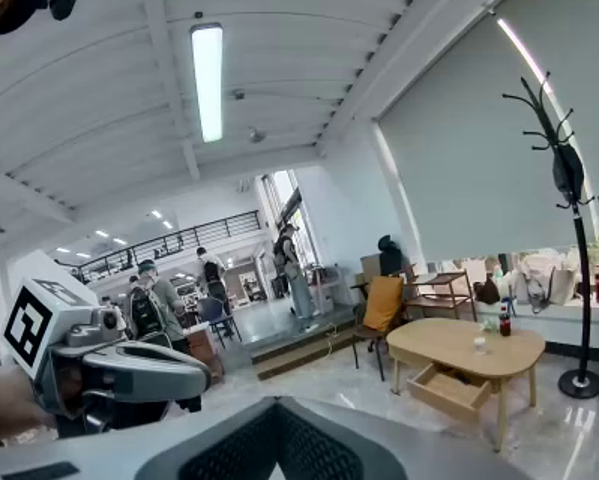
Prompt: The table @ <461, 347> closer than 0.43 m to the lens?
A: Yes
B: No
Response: B

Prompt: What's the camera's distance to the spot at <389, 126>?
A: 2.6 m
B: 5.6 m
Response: A

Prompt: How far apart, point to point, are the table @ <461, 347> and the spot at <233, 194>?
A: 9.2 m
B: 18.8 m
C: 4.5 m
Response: C

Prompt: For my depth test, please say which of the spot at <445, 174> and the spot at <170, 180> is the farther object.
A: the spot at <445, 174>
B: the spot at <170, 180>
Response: B

